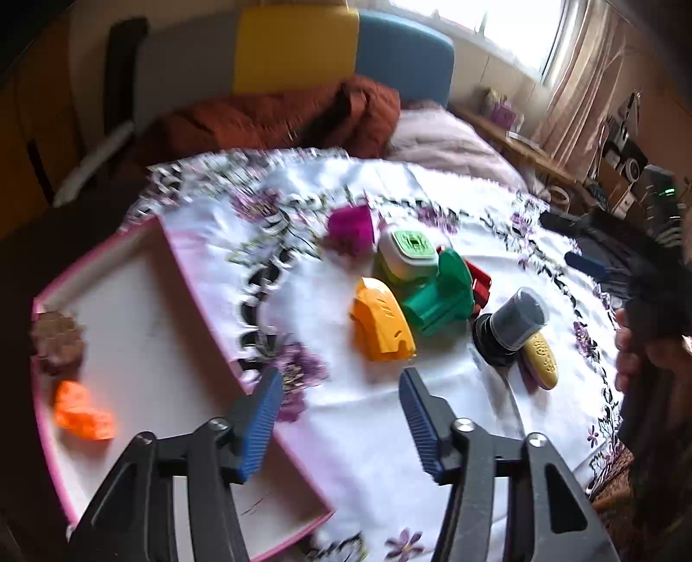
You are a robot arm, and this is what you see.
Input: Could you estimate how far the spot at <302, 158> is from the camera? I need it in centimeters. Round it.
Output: 37 cm
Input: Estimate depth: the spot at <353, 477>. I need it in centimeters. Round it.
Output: 15 cm
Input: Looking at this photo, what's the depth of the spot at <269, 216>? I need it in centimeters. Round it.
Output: 28 cm
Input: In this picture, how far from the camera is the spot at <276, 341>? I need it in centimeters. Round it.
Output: 20 cm
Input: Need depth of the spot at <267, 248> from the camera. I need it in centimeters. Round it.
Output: 26 cm
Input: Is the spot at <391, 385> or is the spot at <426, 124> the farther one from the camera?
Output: The spot at <426, 124>
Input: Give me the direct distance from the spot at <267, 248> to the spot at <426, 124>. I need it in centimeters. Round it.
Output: 61 cm
